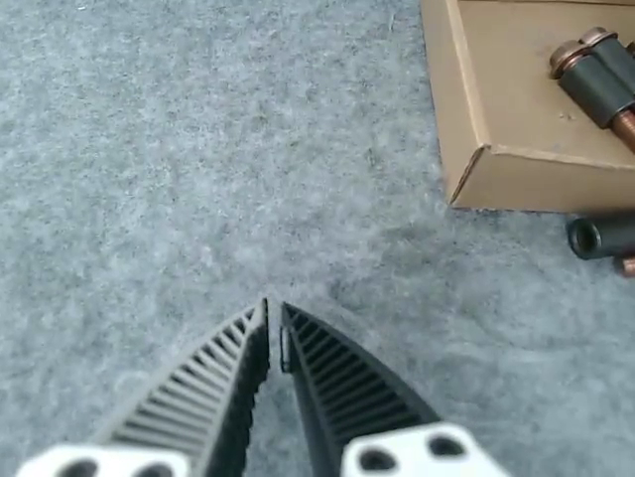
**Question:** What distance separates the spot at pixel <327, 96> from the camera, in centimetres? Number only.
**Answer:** 24.1

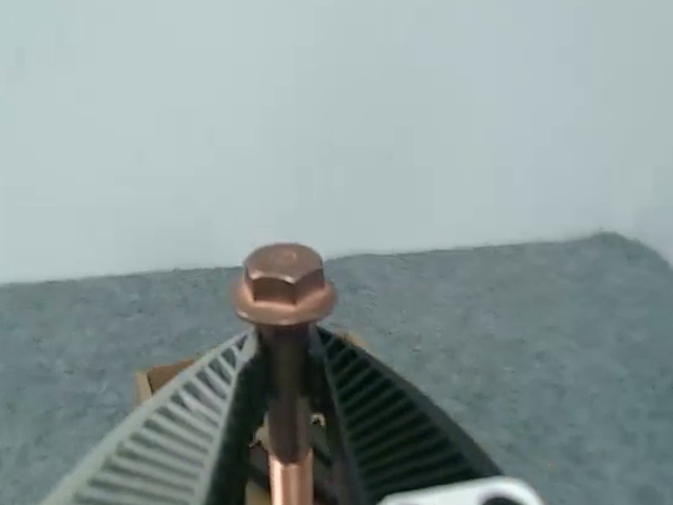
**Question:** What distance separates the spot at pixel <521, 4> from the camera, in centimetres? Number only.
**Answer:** 50.1

